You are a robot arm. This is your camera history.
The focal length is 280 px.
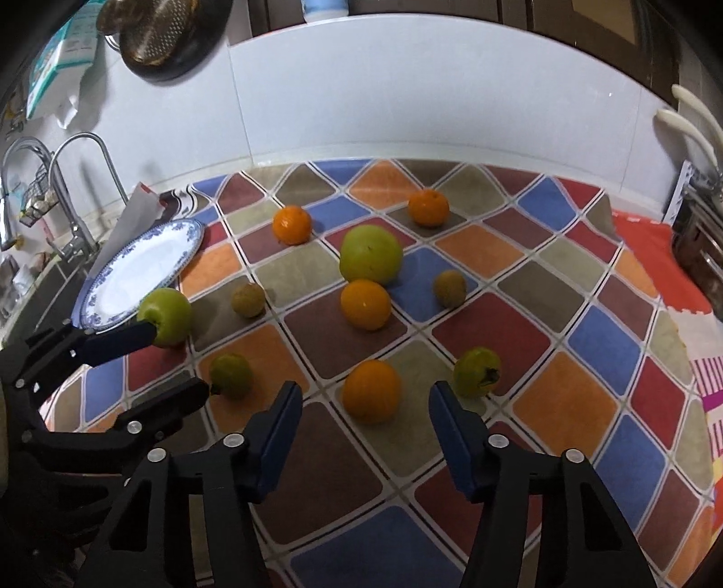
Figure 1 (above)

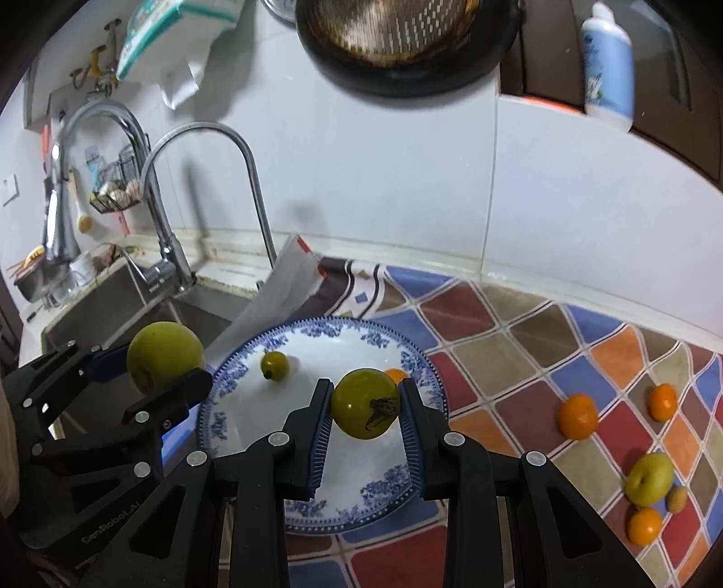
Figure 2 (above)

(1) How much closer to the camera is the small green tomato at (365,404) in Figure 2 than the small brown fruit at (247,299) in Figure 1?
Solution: 93 millimetres.
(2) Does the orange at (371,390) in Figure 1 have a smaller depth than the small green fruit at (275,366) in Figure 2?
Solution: Yes.
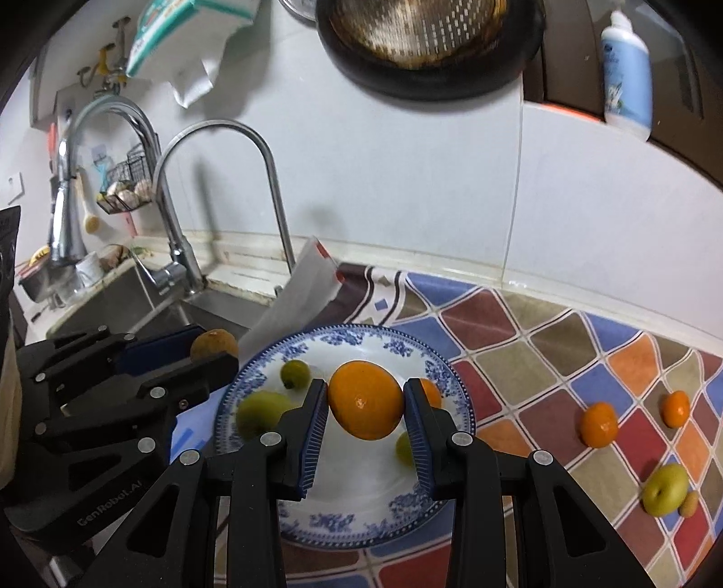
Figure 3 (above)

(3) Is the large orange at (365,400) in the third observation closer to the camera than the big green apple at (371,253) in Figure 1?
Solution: Yes.
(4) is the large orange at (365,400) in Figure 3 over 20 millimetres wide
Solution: Yes.
